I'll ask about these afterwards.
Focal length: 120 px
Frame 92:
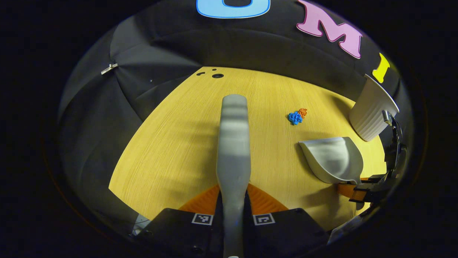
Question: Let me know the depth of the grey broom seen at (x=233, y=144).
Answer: 125 mm.

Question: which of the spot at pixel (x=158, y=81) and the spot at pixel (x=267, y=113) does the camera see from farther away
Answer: The spot at pixel (x=158, y=81).

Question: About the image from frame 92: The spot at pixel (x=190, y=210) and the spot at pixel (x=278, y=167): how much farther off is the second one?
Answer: 152 mm.

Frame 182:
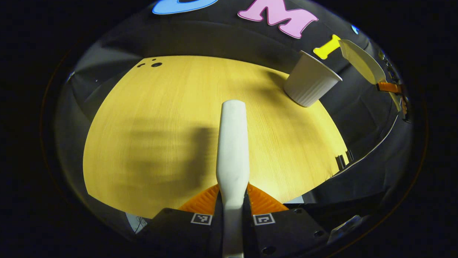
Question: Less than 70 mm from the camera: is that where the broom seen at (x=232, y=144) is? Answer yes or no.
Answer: No.

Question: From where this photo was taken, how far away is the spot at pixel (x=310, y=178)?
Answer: 258 mm.

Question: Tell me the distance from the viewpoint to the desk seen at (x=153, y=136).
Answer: 239 mm.

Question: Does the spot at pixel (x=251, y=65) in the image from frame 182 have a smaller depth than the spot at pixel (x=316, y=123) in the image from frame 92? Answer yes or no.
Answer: No.

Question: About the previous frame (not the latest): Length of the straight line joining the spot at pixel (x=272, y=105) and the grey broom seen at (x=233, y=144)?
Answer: 300 mm.

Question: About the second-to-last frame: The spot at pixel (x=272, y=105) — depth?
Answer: 368 mm.

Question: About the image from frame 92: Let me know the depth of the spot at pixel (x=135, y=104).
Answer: 528 mm.

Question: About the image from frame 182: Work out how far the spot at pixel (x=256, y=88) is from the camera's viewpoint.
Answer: 441 mm.

